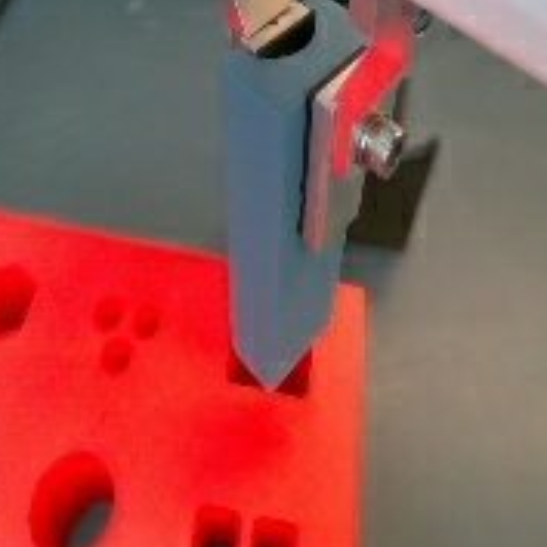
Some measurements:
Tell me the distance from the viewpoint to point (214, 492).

210 millimetres

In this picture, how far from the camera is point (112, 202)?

348 millimetres

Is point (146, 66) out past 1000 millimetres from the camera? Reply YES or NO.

NO

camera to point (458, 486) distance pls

269 millimetres

